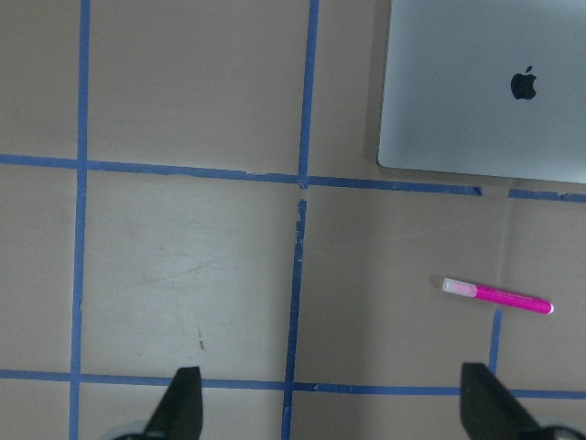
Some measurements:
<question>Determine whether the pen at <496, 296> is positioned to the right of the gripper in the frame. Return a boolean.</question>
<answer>true</answer>
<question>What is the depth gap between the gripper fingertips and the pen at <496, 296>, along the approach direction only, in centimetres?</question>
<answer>32.6 centimetres</answer>
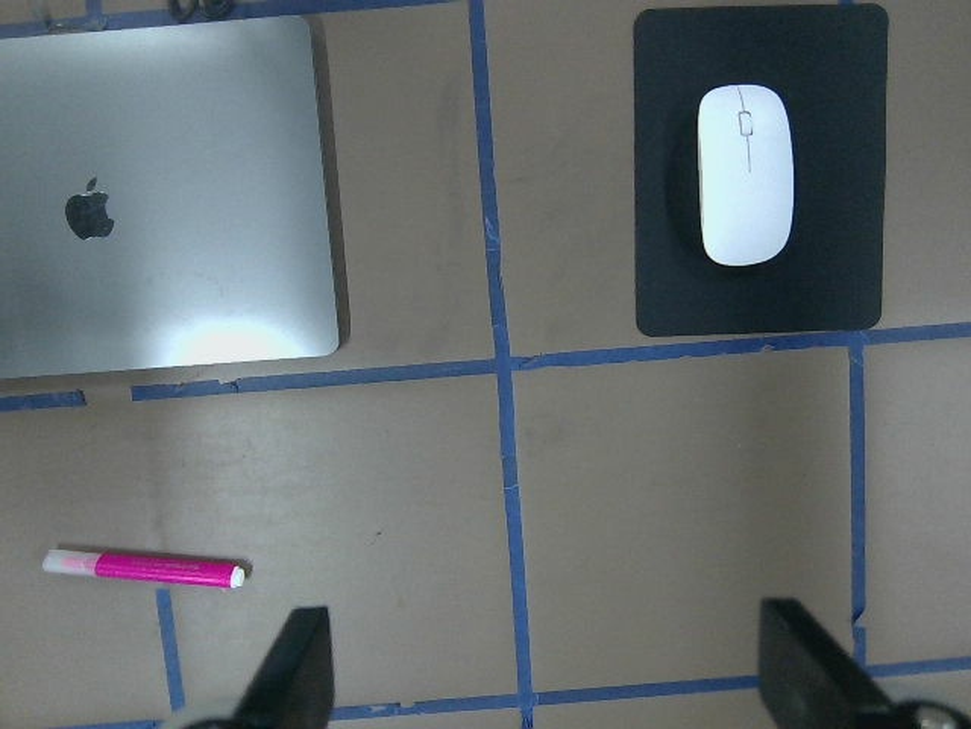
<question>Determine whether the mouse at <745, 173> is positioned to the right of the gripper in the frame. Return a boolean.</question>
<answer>true</answer>
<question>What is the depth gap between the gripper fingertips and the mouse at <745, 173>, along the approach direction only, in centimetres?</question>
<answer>29.5 centimetres</answer>
